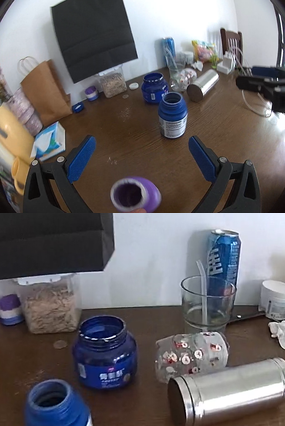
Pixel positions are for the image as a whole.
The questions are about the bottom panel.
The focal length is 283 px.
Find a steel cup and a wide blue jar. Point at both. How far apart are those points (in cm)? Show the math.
Steel cup: at (231, 393), depth ≈ 30.7 cm
Wide blue jar: at (106, 358), depth ≈ 34.5 cm
Offset across the image ≈ 15.0 cm
Depth offset = 34.5 − 30.7 = 3.8 cm
Straight-line distance = √(offset across the image² + depth offset²) = √(15.0² + 3.8²) = 15.5 cm
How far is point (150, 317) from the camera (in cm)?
54.5
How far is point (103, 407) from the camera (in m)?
0.36
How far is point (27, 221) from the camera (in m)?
0.36
